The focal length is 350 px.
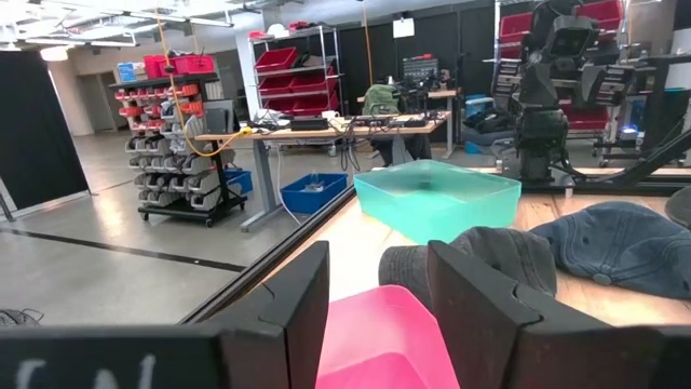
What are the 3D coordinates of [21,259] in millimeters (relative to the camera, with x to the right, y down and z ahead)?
(-2660, 500, 2812)

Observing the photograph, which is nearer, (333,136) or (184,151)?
(333,136)

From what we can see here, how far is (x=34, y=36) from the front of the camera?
192.28 inches

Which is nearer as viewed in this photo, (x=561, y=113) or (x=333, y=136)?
(x=561, y=113)

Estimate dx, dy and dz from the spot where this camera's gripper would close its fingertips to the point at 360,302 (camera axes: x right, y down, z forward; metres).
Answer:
(0.001, 0.077, 0.215)

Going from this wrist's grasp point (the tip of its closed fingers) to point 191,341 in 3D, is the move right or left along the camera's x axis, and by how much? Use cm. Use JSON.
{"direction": "left", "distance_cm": 2.6}

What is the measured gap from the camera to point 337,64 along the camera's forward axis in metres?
4.531

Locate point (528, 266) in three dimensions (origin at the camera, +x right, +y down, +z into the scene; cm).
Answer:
(20.7, 7.8, 40.0)

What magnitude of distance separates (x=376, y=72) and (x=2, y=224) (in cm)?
443.2

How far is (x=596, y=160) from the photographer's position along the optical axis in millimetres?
3058

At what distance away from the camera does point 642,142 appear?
2.869 meters

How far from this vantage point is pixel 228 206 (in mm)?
3322

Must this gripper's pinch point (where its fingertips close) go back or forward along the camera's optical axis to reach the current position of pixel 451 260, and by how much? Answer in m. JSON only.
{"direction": "back", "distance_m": 0.021}

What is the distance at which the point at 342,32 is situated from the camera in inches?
174.60

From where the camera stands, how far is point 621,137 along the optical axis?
305.2 cm

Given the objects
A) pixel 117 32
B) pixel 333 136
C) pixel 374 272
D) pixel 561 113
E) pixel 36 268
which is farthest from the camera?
pixel 117 32

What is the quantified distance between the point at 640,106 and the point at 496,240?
3500 mm

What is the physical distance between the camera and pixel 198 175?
304.2 cm

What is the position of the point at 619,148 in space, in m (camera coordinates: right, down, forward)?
(2.395, -0.440, 3.058)

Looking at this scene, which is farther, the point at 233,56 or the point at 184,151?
the point at 233,56

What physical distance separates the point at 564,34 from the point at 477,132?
3120mm

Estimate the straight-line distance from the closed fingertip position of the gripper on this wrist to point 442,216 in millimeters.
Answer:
399

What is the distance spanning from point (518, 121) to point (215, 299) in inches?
23.12

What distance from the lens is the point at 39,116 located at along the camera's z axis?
3.685 meters

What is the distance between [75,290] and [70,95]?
4852mm

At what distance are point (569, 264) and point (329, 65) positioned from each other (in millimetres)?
4534

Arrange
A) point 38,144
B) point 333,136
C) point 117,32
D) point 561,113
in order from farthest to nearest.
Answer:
point 117,32
point 38,144
point 333,136
point 561,113
